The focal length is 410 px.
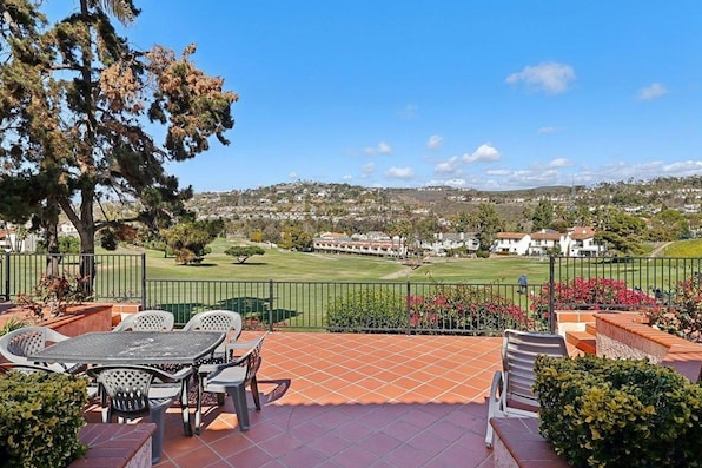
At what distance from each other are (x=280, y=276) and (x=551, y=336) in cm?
2611

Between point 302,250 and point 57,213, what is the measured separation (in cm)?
4352

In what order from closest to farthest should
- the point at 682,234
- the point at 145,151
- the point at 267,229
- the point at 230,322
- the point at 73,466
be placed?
the point at 73,466
the point at 230,322
the point at 145,151
the point at 682,234
the point at 267,229

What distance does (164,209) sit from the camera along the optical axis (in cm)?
745

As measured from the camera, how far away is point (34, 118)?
19.8 ft

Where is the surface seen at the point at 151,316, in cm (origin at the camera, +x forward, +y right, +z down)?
(470, -230, 95)

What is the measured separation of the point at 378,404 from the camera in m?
3.97

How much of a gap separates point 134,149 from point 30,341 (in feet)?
14.8

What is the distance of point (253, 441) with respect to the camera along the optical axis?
3259 mm

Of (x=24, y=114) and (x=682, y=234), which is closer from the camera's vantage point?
(x=24, y=114)

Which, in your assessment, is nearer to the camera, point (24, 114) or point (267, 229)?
point (24, 114)

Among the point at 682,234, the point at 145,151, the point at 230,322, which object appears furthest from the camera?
the point at 682,234

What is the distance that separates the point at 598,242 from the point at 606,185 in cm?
3723

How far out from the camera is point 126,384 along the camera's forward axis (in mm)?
2798

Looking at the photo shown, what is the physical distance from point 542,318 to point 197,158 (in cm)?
681

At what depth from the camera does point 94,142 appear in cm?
719

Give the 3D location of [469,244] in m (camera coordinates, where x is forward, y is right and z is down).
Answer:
(50.82, 14.79, 1.33)

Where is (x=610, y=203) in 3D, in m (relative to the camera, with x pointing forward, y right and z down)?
(55.10, 35.19, -4.14)

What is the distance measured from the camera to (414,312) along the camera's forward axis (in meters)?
7.37

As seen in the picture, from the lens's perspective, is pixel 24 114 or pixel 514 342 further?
pixel 24 114

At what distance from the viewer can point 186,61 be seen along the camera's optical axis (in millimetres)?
6873

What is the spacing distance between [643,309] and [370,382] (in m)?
3.60

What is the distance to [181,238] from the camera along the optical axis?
7392mm
